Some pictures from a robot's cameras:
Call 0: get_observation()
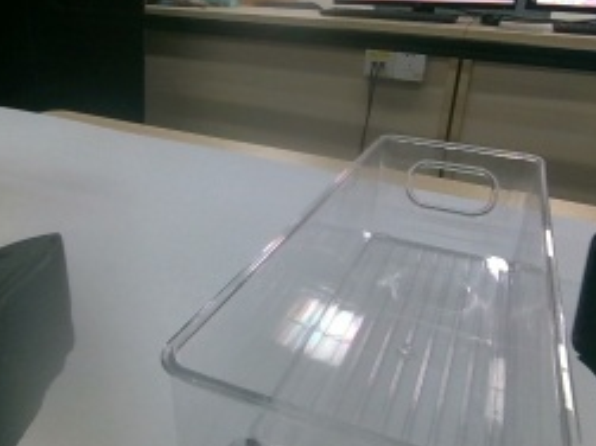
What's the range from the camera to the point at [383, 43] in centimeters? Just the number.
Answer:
144.2
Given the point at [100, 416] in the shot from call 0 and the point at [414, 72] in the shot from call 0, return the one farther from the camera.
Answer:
point at [414, 72] in the shot from call 0
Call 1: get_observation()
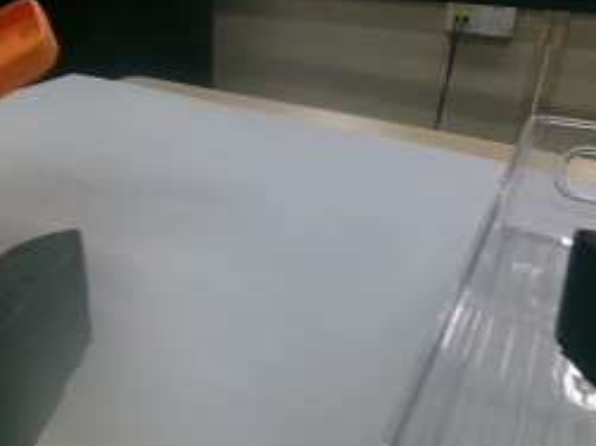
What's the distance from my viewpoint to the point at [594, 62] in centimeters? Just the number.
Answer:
130.8
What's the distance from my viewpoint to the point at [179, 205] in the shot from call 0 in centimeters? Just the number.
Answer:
40.3
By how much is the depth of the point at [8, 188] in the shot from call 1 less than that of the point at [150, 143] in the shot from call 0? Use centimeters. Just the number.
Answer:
18.0
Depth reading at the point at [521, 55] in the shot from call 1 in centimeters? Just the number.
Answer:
136.4
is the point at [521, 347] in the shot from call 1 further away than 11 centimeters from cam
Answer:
Yes.
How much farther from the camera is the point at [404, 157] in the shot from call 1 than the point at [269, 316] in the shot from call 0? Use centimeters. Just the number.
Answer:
22.6
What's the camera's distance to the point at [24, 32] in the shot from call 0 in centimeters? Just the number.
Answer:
146.6
